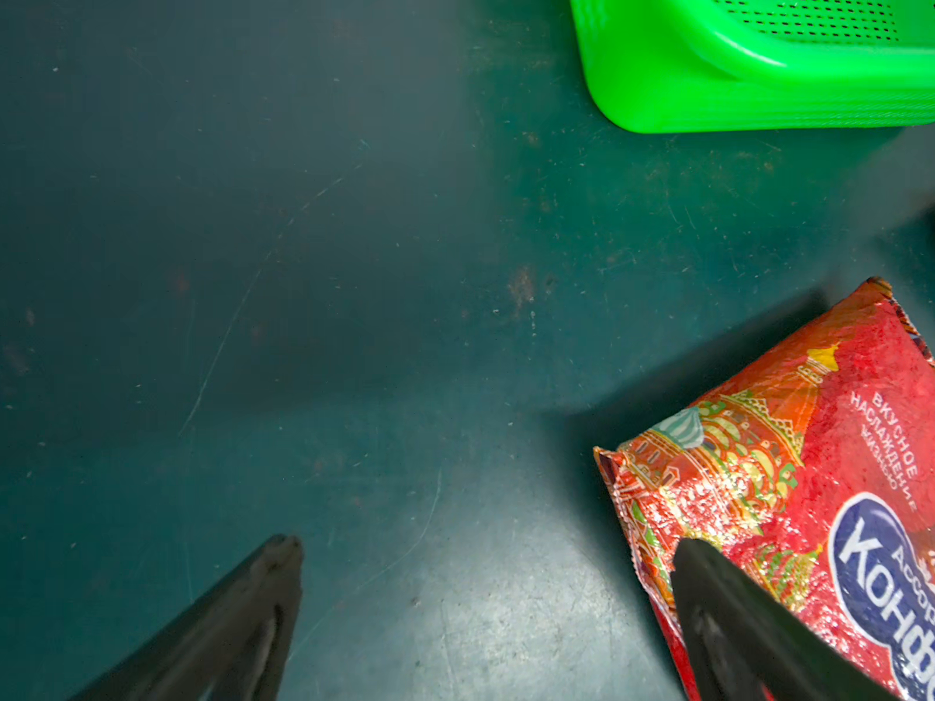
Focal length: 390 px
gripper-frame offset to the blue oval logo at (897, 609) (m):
0.198 right, 0.106 down, 0.052 forward
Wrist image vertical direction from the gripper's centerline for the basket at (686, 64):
up
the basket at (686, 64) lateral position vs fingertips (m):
0.089 right
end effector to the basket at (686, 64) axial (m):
0.147
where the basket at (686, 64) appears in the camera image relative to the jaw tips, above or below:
above
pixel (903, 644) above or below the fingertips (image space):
below
